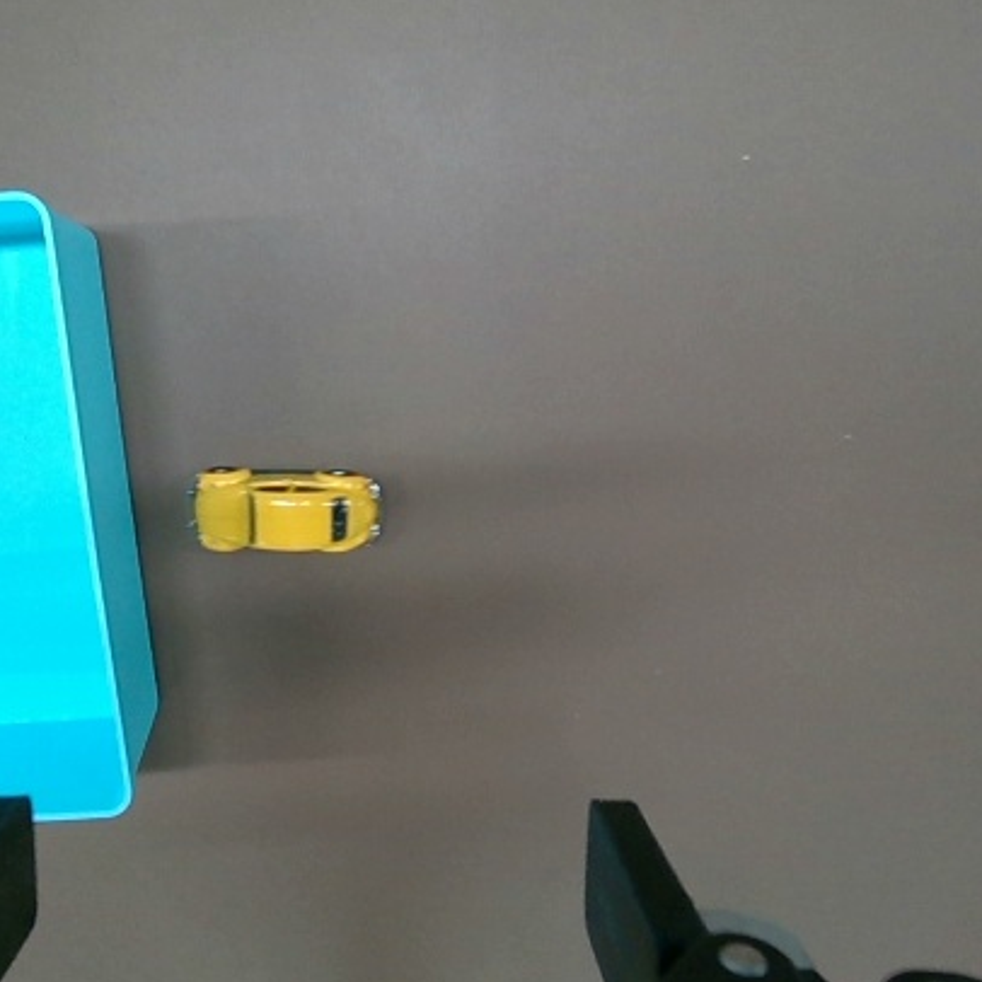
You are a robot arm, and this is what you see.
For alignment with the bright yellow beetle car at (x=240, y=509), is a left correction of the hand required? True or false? True
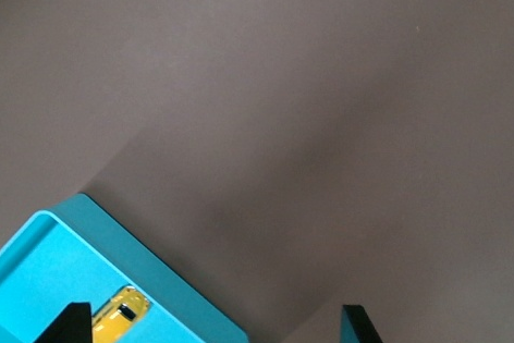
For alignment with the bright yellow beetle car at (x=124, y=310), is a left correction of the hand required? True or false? True
